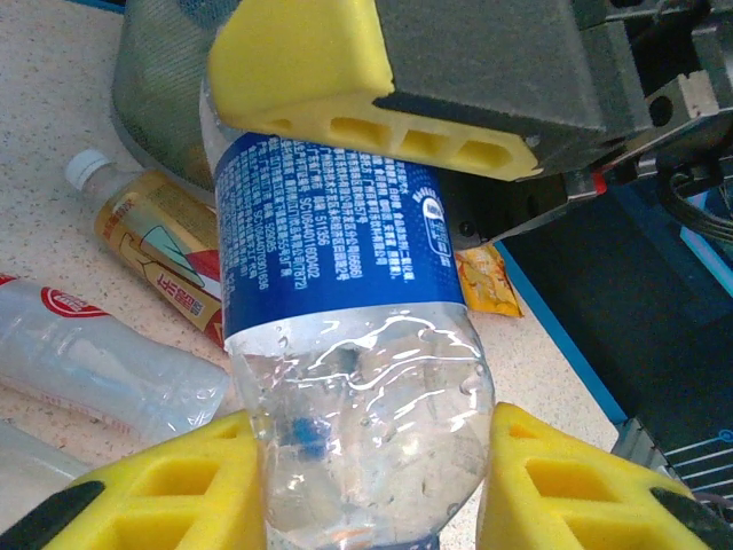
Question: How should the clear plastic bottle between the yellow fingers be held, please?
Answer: Gently, to avoid crushing it, please.

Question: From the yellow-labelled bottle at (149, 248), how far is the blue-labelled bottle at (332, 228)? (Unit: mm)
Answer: roughly 251mm

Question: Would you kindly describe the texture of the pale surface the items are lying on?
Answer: It has a speckled look, with small flecks scattered over a pale background.

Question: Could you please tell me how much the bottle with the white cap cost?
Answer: I'm sorry, but its price can't be told from this photo.

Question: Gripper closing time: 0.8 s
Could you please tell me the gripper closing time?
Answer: It is 0.8 s.

